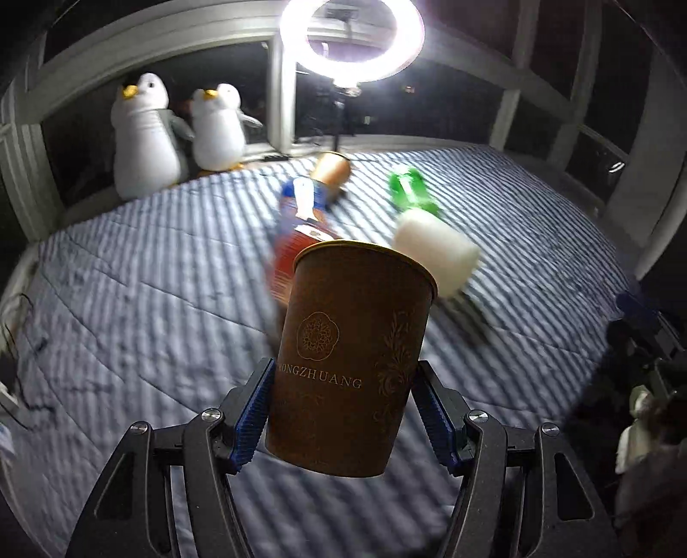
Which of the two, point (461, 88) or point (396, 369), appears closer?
point (396, 369)

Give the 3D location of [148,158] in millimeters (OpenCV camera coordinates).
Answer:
(-385, -261, 361)

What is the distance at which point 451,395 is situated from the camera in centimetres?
8.3

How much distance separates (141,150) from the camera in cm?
34.1

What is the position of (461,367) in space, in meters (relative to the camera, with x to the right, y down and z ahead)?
(0.117, 0.076, 0.241)

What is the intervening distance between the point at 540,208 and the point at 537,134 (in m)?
0.823

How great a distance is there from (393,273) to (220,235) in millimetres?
330

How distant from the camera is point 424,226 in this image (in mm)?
285

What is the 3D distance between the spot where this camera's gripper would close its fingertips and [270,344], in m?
0.131

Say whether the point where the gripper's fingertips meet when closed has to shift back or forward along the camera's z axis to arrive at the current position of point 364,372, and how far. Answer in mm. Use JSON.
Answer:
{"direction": "back", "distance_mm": 55}

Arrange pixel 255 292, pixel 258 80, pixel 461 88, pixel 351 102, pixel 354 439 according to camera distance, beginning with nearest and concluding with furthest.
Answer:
1. pixel 354 439
2. pixel 255 292
3. pixel 258 80
4. pixel 351 102
5. pixel 461 88

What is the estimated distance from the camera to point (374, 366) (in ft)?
0.252

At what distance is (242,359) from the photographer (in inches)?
8.91

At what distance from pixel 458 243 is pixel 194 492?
11.32 inches

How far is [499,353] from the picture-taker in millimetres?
255

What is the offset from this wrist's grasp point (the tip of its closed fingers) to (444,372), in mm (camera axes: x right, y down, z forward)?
(96, 43, 106)

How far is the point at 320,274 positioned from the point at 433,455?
0.192 m

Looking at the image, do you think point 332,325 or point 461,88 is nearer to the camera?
point 332,325

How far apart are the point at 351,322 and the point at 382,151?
711mm

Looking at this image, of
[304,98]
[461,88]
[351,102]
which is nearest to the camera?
[304,98]

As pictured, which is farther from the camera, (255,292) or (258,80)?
(258,80)

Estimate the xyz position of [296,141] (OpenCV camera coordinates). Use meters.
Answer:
(-0.130, -0.397, 0.605)

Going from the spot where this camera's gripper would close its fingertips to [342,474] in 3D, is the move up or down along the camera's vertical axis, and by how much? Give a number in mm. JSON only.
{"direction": "down", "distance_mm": 27}

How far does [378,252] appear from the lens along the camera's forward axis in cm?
8.2

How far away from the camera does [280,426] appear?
8.0 cm

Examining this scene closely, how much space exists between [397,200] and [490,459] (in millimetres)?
390

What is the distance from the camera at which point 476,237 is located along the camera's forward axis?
0.399 meters
